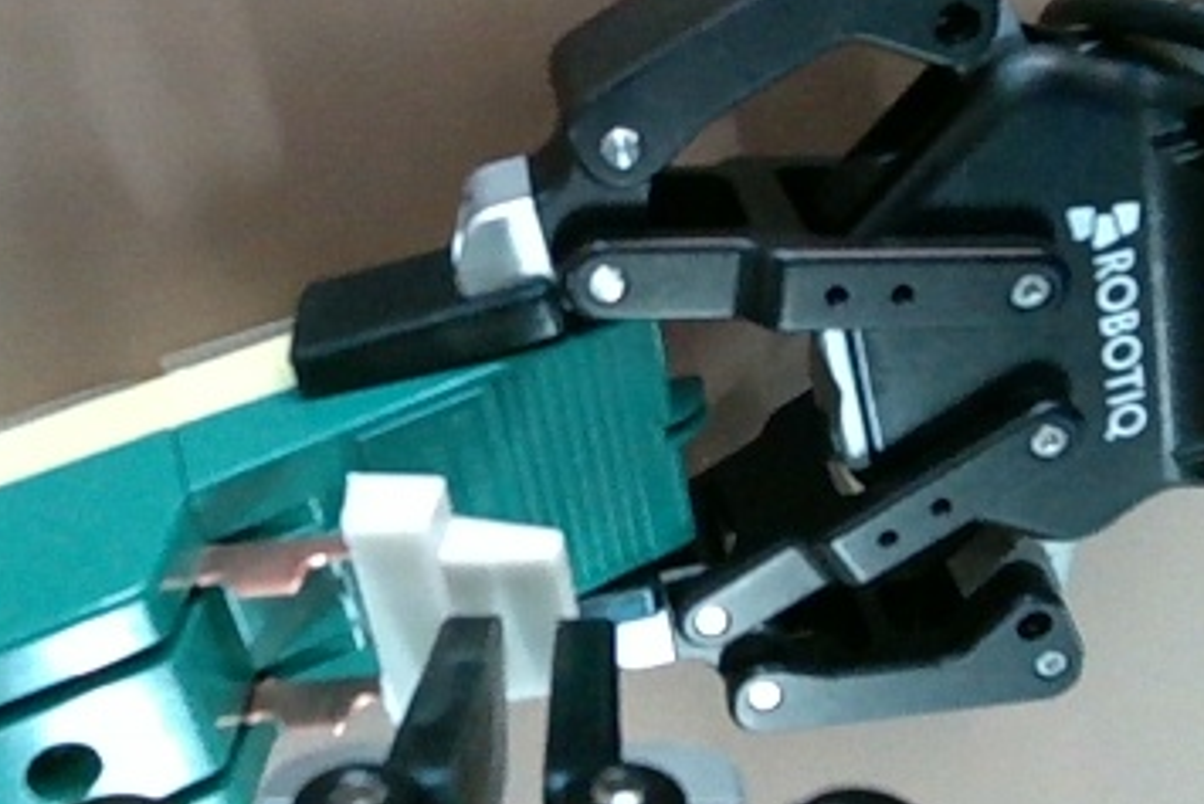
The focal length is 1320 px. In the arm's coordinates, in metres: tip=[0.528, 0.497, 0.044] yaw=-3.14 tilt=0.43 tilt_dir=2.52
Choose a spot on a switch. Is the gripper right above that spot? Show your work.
Switch: pixel (22, 602)
Going straight down, the gripper lands at: (508, 688)
Offset right in the image ≈ -0.054 m
Offset up in the image ≈ 0.021 m
Image right, in the arm's axes = (cos(yaw), sin(yaw)) = (cos(-3.14), sin(-3.14)) = (-1.000, -0.002)
Image up, in the arm's axes = (-sin(yaw), cos(yaw)) = (0.002, -1.000)
Move = offset right · image right + offset up · image up = -0.054 · (-1.000, -0.002) + 0.021 · (0.002, -1.000) = (0.054, -0.021) m
New position = tip + move = (0.528, 0.497) + (0.054, -0.021) = (0.582, 0.476) m
Distance to move = √(0.054² + (-0.021)²) = 0.058 m
Lined up (within 0.02 m)? 0.058 ≥ 0.02, so no
